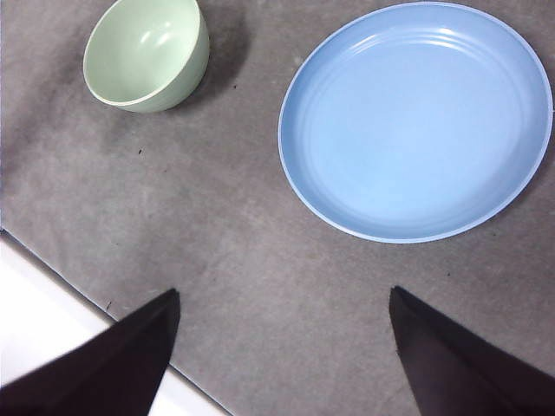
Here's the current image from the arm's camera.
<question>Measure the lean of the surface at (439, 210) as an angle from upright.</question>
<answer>66 deg</answer>
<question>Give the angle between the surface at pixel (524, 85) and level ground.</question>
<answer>58 deg</answer>
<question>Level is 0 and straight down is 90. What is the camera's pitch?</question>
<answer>64 deg</answer>
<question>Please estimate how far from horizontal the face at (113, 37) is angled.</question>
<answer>60 deg</answer>
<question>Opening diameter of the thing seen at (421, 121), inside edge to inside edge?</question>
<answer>0.193 metres</answer>
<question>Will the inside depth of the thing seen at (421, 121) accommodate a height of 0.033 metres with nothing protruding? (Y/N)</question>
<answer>N</answer>
